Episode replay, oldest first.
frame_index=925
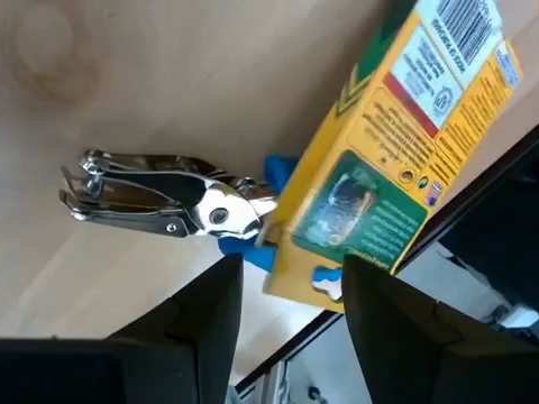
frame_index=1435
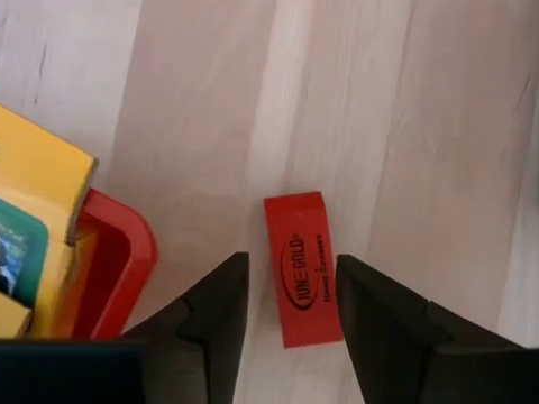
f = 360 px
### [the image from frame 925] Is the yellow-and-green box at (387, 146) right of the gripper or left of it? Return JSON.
{"estimate": "right"}

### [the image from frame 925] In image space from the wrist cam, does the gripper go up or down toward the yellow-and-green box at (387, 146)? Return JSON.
{"estimate": "up"}

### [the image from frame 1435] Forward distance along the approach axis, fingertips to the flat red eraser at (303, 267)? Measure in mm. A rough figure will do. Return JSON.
{"estimate_mm": 9}

